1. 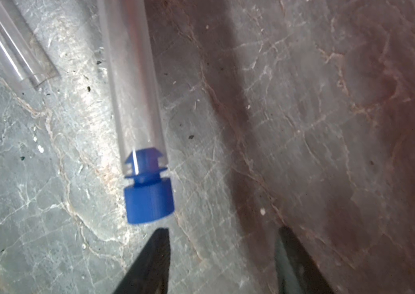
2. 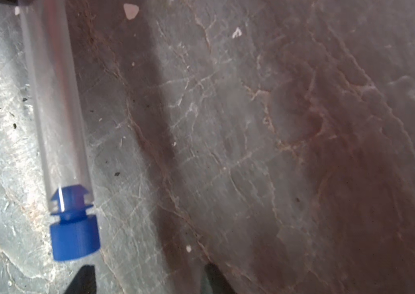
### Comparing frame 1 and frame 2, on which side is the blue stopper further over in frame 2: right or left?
left

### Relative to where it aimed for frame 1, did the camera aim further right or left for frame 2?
right

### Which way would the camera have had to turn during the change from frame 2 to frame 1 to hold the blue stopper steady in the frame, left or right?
right

